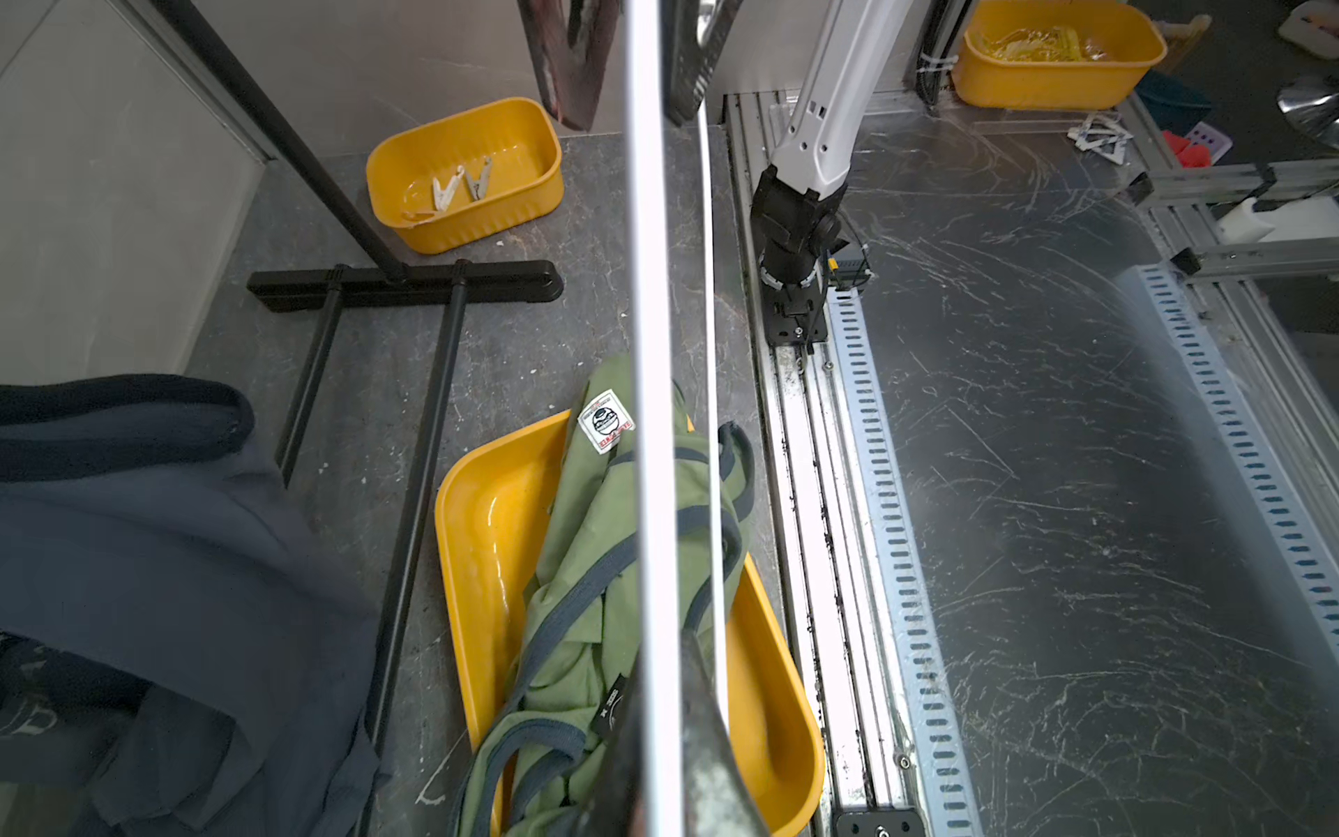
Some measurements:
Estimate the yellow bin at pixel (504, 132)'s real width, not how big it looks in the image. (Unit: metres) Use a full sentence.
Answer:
The physical width of the yellow bin at pixel (504, 132) comes out to 0.178m.
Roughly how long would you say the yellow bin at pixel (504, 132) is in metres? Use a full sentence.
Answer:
Taking its longest dimension, the yellow bin at pixel (504, 132) measures about 0.255m.
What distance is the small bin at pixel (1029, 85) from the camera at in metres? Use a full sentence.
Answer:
The range from the camera to the small bin at pixel (1029, 85) is 0.644m.
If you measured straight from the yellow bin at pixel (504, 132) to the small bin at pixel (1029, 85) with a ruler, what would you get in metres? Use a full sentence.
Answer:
The segment joining the yellow bin at pixel (504, 132) and the small bin at pixel (1029, 85) has a length of 0.739m.
